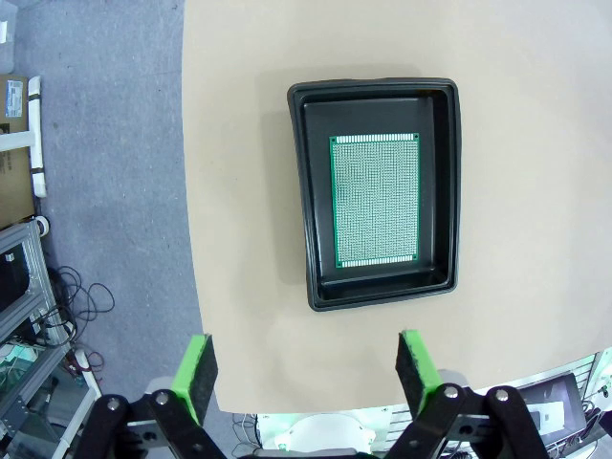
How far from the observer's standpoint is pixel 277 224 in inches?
11.98

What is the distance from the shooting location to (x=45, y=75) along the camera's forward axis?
97.2 centimetres

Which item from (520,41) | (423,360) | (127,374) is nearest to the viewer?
(423,360)

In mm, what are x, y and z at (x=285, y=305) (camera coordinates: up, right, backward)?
(-70, -20, -330)

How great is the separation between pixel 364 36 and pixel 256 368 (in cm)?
34.4

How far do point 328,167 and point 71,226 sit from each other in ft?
4.311

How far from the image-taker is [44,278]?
1.090 meters

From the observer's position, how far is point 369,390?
1.219ft

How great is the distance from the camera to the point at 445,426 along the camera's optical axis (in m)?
0.090

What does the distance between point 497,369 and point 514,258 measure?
6.33 inches

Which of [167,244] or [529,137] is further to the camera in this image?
[167,244]

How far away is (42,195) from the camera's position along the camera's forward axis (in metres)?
1.099

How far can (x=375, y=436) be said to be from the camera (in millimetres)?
569

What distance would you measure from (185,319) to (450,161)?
4.212ft

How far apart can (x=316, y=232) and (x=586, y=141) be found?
1.092 feet

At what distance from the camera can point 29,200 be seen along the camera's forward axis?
107.4cm

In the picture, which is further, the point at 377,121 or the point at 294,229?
the point at 294,229

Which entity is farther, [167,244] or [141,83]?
[167,244]

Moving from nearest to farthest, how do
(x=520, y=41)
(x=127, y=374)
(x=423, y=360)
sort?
(x=423, y=360) → (x=520, y=41) → (x=127, y=374)

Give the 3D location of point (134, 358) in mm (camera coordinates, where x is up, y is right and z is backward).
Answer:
(-574, -794, -1383)

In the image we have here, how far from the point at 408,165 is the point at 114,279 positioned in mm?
1325

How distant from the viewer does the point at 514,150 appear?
0.294 metres

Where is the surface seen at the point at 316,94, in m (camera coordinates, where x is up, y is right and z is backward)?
(0.106, 0.008, -0.247)
